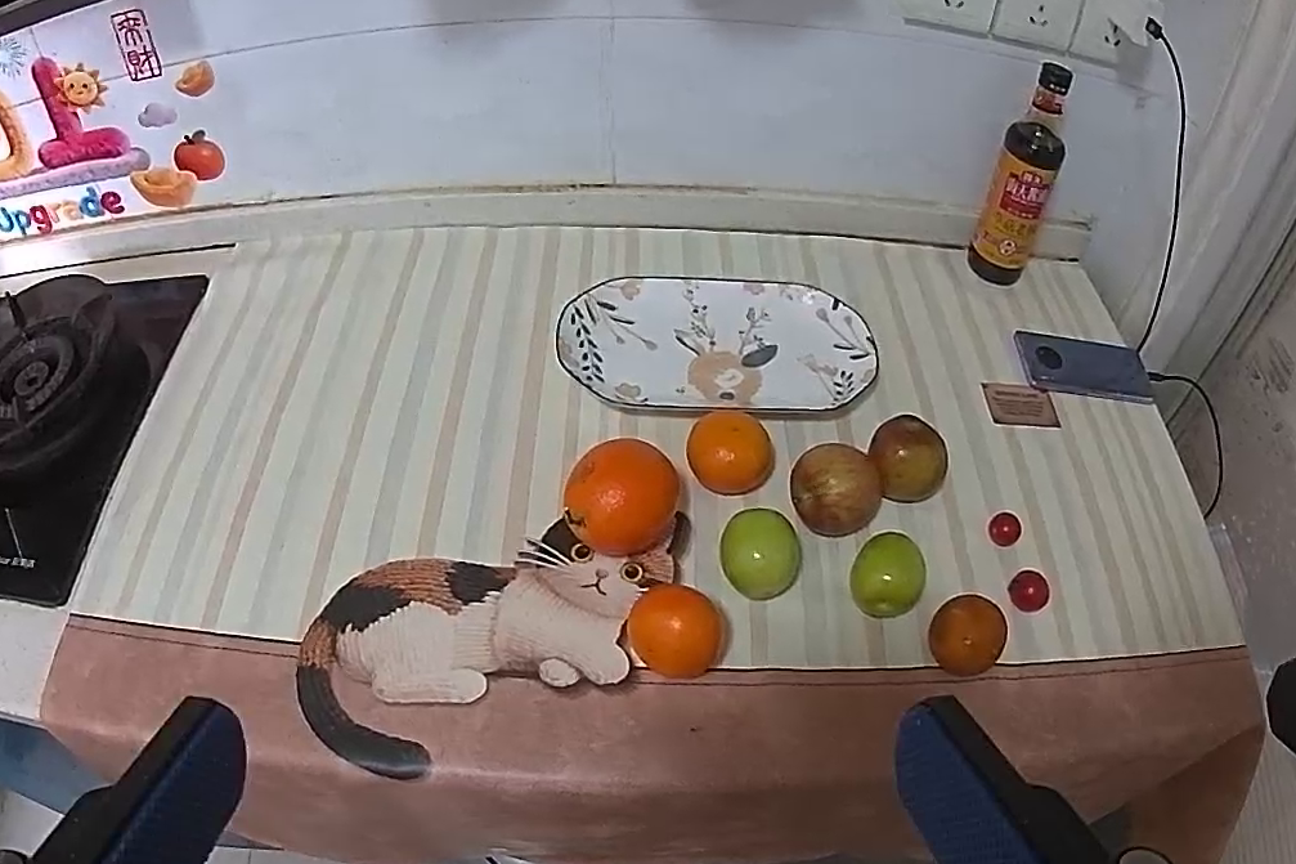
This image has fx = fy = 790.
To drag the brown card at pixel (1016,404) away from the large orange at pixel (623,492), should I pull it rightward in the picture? yes
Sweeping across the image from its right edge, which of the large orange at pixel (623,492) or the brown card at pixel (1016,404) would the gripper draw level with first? the brown card
